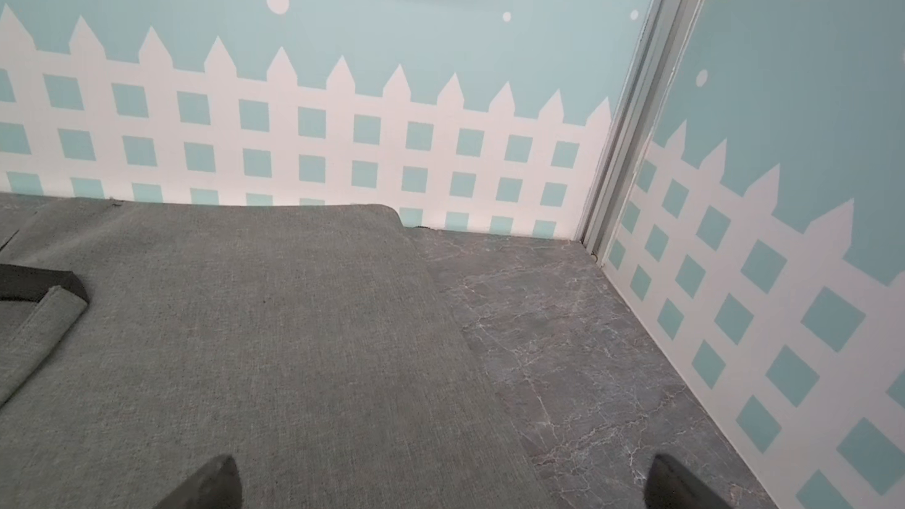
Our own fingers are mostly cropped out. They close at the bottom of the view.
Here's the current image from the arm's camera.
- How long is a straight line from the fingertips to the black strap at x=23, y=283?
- About 31.6 cm
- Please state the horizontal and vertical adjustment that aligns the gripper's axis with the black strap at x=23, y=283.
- Left 26.8 cm, then down 4.3 cm
